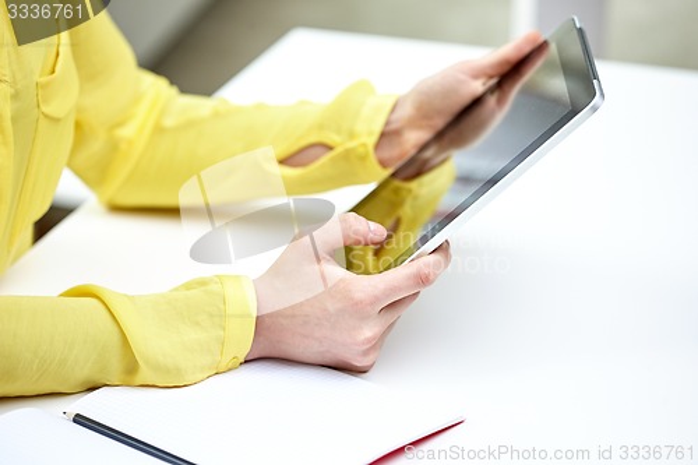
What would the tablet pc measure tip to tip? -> 0.8 ft
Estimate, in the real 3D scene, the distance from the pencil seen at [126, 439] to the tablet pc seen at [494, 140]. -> 1.3 ft
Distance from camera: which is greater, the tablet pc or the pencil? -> The tablet pc
